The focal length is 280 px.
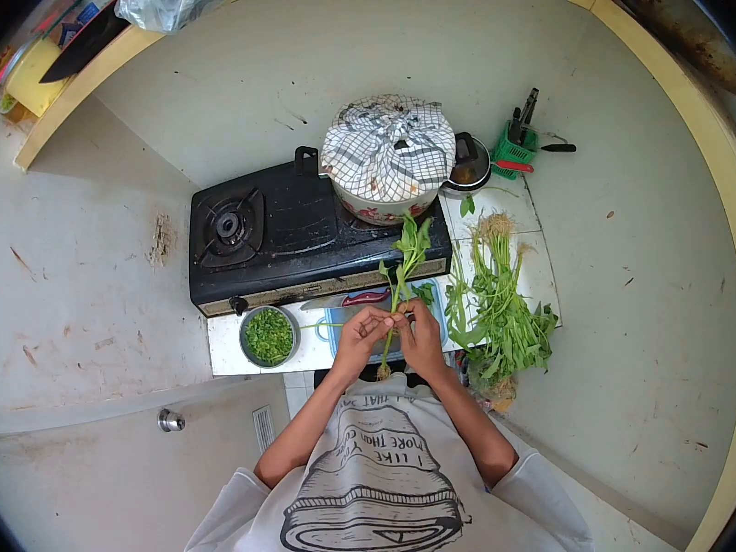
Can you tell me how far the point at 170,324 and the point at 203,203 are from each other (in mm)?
368

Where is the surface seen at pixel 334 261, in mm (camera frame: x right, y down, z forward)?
(-80, -33, 662)

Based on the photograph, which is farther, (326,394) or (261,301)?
(261,301)

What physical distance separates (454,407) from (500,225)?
534 mm

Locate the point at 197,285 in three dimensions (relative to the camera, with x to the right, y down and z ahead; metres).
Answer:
(-0.471, 0.022, 0.679)

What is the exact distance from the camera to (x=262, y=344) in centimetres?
69.7

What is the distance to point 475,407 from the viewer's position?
41.5 centimetres

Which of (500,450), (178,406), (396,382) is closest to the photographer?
(500,450)

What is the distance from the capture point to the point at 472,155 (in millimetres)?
515

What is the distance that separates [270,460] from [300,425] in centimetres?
8.5

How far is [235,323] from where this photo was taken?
2.516 ft

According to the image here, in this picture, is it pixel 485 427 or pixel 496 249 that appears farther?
pixel 496 249

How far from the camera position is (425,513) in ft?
0.658

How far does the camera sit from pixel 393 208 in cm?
53.0

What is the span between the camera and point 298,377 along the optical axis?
1.542m

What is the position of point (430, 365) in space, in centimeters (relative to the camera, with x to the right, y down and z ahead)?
(10.3, 14.7, 44.0)

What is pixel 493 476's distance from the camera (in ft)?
1.126

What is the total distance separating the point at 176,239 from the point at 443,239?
0.735 metres

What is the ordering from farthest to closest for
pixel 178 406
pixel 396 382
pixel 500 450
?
pixel 178 406 > pixel 396 382 > pixel 500 450

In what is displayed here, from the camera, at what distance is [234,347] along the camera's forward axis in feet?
2.447

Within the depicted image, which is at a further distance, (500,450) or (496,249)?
(496,249)

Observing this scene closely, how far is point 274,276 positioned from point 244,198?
9.03 inches

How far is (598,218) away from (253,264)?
2.858 ft
